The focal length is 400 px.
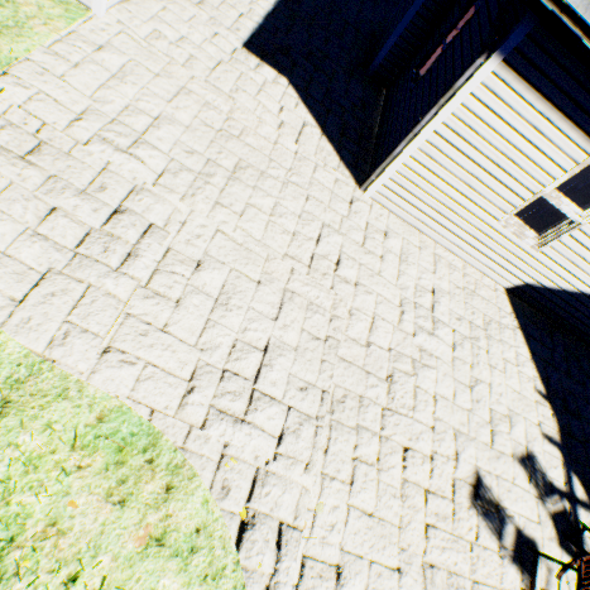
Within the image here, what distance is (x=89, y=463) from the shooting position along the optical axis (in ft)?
10.8

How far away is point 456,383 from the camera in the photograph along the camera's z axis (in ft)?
19.9

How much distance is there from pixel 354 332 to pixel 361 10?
33.9 ft

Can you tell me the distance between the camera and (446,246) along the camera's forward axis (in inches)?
303

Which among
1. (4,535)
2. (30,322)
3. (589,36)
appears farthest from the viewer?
(589,36)

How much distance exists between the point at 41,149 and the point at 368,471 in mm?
5140

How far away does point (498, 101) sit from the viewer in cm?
568

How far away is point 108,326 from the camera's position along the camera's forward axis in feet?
12.8

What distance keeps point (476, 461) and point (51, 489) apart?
5.09 metres

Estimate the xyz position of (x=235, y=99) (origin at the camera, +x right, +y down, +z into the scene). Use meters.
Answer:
(-0.97, -3.17, 6.71)

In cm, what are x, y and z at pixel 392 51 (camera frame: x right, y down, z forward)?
(213, -535, 920)

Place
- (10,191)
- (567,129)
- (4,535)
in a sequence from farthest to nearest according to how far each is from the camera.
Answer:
(567,129)
(10,191)
(4,535)

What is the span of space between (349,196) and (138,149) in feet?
11.3

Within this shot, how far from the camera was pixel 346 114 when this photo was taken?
27.3ft

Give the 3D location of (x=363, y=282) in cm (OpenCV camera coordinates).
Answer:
(102, -18, 612)

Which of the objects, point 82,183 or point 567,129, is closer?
point 82,183

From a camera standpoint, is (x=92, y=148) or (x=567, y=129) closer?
(x=92, y=148)

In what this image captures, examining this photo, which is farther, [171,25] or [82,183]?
[171,25]

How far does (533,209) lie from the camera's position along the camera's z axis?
7.11 m

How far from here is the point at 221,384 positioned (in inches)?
165

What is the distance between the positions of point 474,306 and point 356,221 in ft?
8.78

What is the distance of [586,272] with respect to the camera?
7422mm

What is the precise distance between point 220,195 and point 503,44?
157 inches
